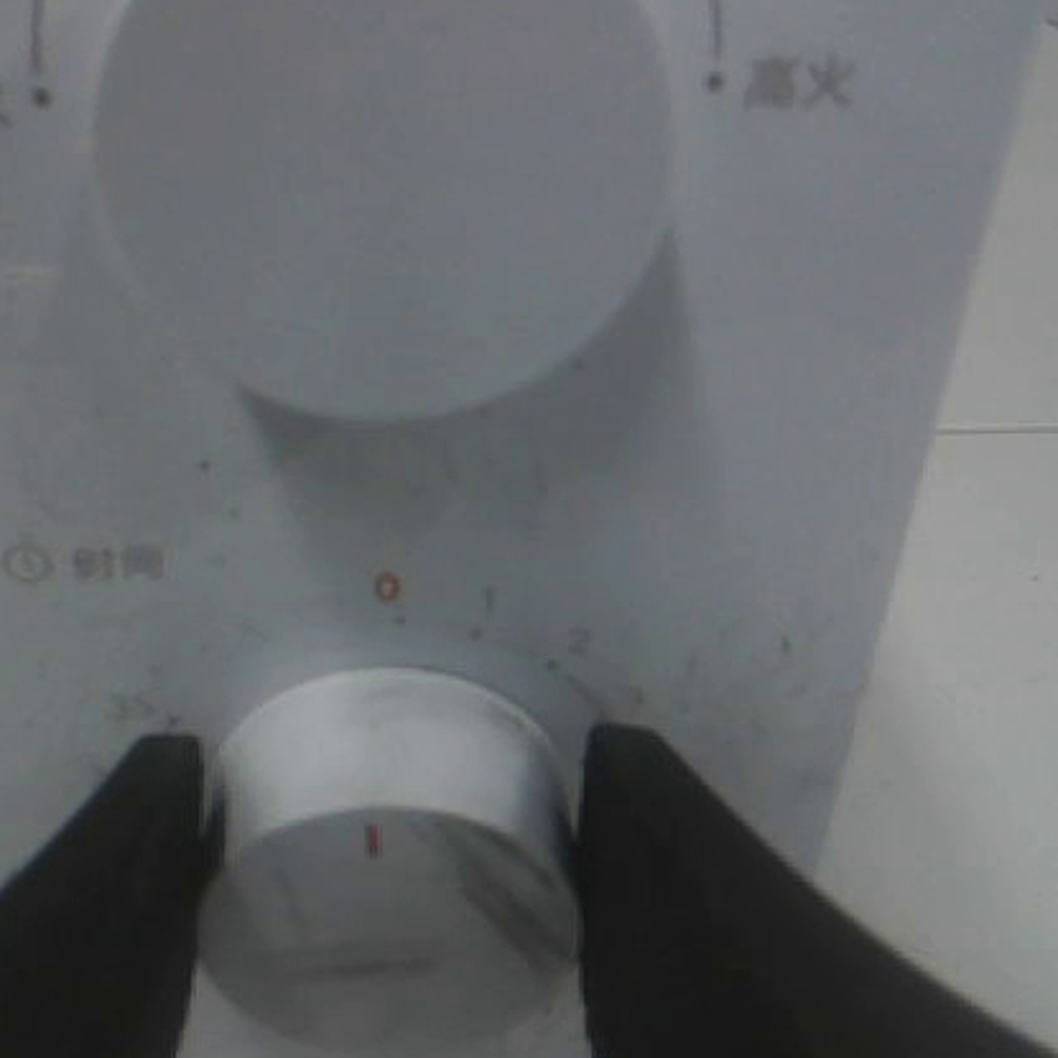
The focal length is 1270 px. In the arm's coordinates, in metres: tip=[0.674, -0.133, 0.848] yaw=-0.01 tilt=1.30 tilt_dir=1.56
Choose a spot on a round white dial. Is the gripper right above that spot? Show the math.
Round white dial: at (378, 169)
Where the gripper would land: (386, 823)
Offset right in the image ≈ -0.002 m
Offset up in the image ≈ -0.003 m
Image right, in the arm's axes = (cos(yaw), sin(yaw)) = (cos(-0.01), sin(-0.01)) = (1.000, -0.010)
Image up, in the arm's axes = (-sin(yaw), cos(yaw)) = (0.010, 1.000)
Move = offset right × image right + offset up × image up = -0.002 × (1.000, -0.010) + (-0.003) × (0.010, 1.000) = (-0.002, -0.003) m
New position = tip + move = (0.674, -0.133) + (-0.002, -0.003) = (0.672, -0.136) m
Distance to move = √((-0.002)² + (-0.003)²) = 0.004 m
Lined up (within 0.02 m)? 0.004 < 0.02, so yes
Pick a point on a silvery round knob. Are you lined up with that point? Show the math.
Silvery round knob: at (378, 862)
Where the gripper would land: (386, 823)
Offset right in the image ≈ -0.001 m
Offset up in the image ≈ -0.006 m
Image right, in the arm's axes = (cos(yaw), sin(yaw)) = (cos(-0.01), sin(-0.01)) = (1.000, -0.010)
Image up, in the arm's axes = (-sin(yaw), cos(yaw)) = (0.010, 1.000)
Move = offset right × image right + offset up × image up = -0.001 × (1.000, -0.010) + (-0.006) × (0.010, 1.000) = (-0.001, -0.006) m
New position = tip + move = (0.674, -0.133) + (-0.001, -0.006) = (0.673, -0.139) m
Distance to move = √((-0.001)² + (-0.006)²) = 0.006 m
Lined up (within 0.02 m)? 0.006 < 0.02, so yes
